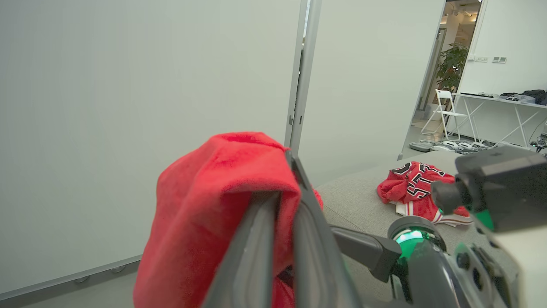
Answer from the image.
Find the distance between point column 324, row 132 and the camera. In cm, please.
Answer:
Point column 324, row 132 sits about 94.2 cm away.
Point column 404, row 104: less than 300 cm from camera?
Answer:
Yes
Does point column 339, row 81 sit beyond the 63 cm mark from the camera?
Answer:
Yes
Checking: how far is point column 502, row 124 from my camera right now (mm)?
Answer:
Point column 502, row 124 sits about 2827 mm away.
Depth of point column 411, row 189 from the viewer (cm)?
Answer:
Point column 411, row 189 sits about 47.8 cm away.
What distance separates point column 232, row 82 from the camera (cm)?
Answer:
I'd estimate 63.1 cm.
